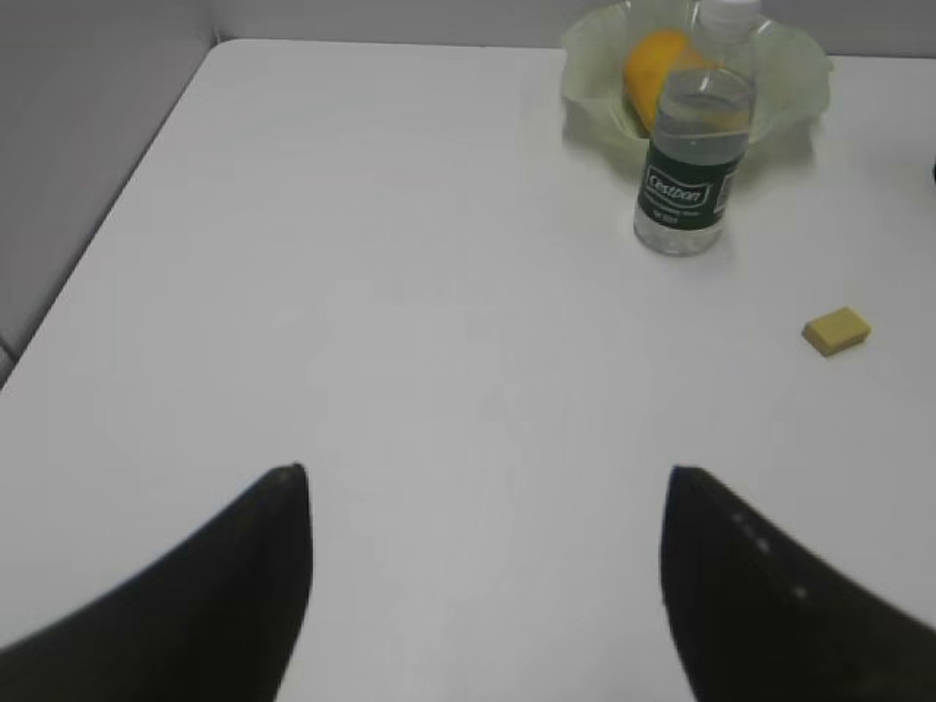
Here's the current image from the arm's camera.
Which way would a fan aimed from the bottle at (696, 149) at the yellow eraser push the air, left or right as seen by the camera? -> Right.
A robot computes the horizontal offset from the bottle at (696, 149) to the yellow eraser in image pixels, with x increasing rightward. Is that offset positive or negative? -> Positive.
